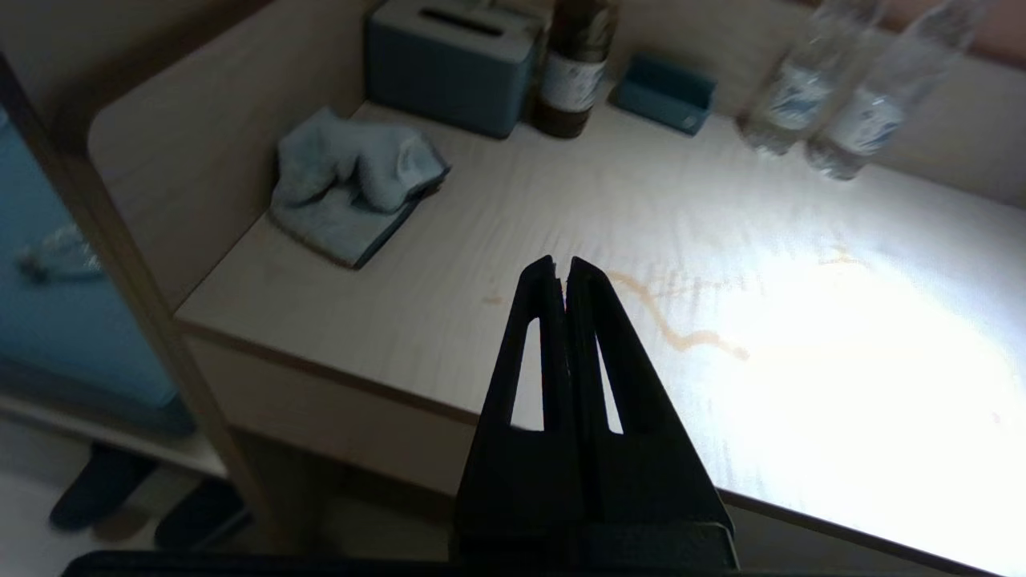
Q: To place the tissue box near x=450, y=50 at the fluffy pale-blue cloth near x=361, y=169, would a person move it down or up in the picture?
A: Down.
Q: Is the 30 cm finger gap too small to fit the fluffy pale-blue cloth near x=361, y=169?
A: No.
